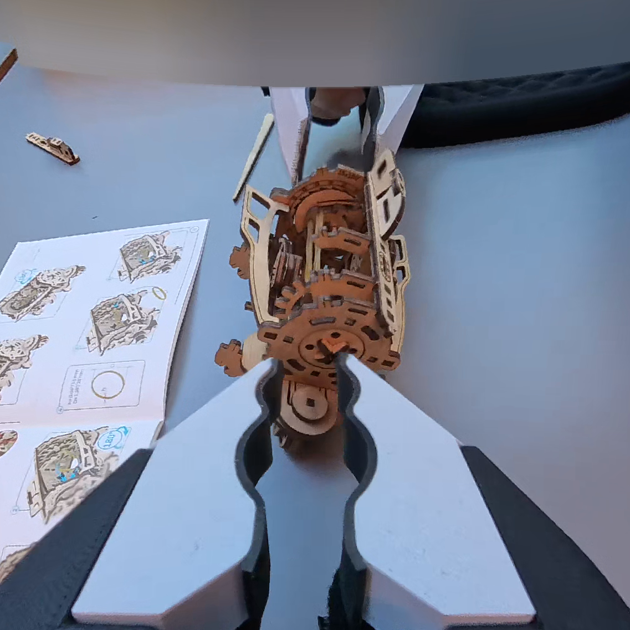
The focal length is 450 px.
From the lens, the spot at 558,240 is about 9.9 in away.
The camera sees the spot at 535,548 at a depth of 2.6 in.
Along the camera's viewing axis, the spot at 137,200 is 13.5 in out.
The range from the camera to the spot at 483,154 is 12.3 in.
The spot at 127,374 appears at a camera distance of 9.0 in.
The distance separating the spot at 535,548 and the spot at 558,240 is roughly 8.6 in.
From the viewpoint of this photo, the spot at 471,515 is 2.9 in away.
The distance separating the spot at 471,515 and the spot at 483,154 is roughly 11.2 in.
